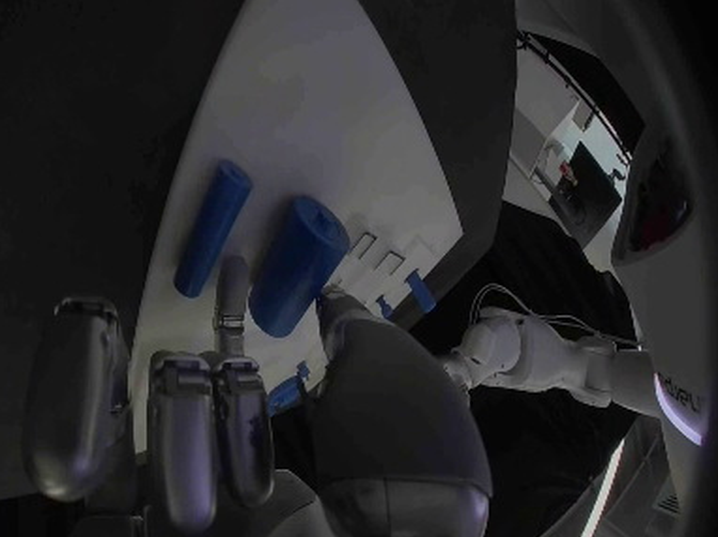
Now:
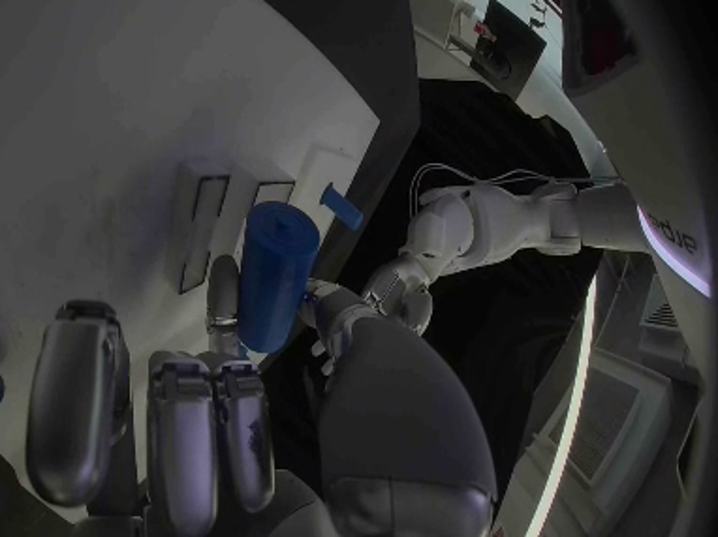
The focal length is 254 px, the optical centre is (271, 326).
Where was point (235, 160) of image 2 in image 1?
[374, 223]
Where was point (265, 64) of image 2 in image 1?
[413, 170]
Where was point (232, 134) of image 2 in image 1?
[380, 206]
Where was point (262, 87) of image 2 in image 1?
[406, 183]
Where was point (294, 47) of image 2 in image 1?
[430, 165]
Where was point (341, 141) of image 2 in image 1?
[433, 238]
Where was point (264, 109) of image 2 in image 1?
[401, 198]
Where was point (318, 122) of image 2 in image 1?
[425, 219]
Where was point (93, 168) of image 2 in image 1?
[315, 183]
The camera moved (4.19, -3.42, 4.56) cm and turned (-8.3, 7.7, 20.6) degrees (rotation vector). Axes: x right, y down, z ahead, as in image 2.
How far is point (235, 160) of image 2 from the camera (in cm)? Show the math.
In image 1: (374, 223)
Lens distortion: too large to triangulate
Depth ~ 12.3 cm
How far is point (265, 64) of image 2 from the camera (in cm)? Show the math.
In image 1: (413, 170)
Lens distortion: too large to triangulate
Depth ~ 9.8 cm
